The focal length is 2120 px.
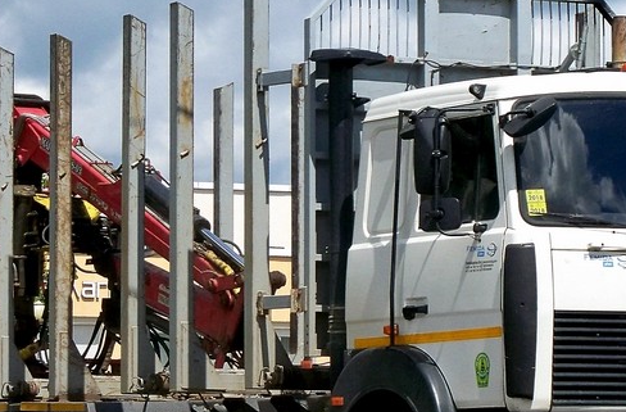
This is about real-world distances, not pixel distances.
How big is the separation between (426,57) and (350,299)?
2217 mm

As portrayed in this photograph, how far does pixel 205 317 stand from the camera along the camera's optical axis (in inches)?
579

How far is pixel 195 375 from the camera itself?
46.6 feet

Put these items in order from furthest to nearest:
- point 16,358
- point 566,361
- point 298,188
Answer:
point 16,358 → point 298,188 → point 566,361

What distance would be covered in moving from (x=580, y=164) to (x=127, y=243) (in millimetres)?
4274

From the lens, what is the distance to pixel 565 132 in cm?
1162

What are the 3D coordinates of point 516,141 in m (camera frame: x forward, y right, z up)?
(11.57, 1.11, 0.35)

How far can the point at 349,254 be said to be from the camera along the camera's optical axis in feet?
41.6

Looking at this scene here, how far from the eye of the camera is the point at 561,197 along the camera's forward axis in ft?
37.7

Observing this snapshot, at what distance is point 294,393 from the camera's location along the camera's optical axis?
1333cm

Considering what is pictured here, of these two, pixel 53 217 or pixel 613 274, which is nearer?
pixel 613 274

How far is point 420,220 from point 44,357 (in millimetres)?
5000

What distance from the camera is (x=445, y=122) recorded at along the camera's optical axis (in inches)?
471

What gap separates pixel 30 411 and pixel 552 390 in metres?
5.01

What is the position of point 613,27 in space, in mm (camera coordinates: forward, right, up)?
(15088, 2132, 1263)

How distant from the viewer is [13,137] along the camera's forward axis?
1659 cm

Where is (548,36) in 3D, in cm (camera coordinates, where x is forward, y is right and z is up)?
(1481, 164, 118)

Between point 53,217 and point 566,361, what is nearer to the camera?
point 566,361

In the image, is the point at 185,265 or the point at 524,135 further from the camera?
the point at 185,265

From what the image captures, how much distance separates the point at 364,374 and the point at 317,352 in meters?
1.10

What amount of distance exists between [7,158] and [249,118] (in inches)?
119

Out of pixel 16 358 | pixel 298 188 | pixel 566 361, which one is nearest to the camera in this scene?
pixel 566 361

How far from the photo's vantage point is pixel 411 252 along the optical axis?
12.1 m
